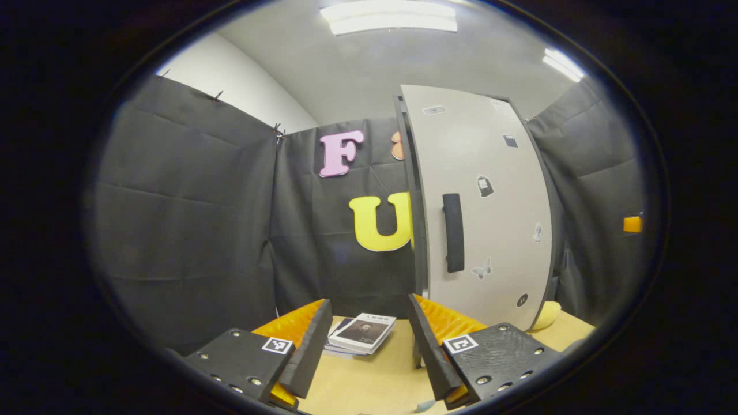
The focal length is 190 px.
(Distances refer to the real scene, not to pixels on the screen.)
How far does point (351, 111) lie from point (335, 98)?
0.527 ft

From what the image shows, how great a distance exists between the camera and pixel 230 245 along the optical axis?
26.6 cm

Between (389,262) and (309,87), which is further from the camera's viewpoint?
(309,87)

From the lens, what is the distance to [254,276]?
294 mm

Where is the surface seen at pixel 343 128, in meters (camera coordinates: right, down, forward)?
(-0.059, -0.225, 0.406)

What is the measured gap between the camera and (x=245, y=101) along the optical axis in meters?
0.421

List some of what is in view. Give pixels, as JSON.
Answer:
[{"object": "black vertical handle", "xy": [454, 232]}, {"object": "wooden table", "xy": [375, 380]}]

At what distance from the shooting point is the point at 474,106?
190 mm

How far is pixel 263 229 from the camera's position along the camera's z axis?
343mm

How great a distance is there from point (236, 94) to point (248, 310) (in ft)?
2.292

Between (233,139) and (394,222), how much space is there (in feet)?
1.286

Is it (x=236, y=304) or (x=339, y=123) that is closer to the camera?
(x=236, y=304)

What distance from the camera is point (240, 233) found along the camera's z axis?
292mm

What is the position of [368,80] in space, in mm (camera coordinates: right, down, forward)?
(4, -708, 682)

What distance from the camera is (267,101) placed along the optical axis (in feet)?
1.736

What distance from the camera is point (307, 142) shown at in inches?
16.14

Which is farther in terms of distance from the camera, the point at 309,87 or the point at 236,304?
the point at 309,87

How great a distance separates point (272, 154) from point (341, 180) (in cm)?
20.3
